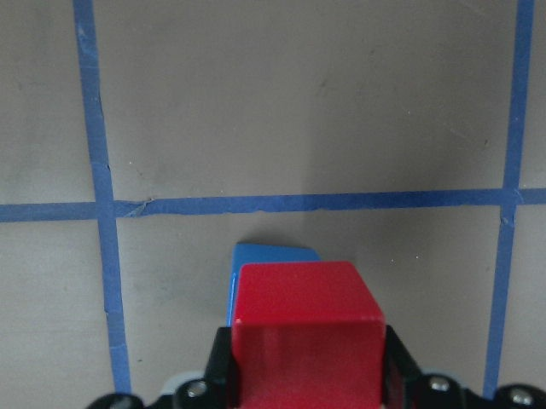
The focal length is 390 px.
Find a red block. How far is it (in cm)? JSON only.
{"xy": [308, 331], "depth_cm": 12.5}
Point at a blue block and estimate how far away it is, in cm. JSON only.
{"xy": [245, 253], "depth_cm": 21.7}
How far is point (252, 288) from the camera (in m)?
0.148
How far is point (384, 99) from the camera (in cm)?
22.0
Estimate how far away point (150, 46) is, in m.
0.207
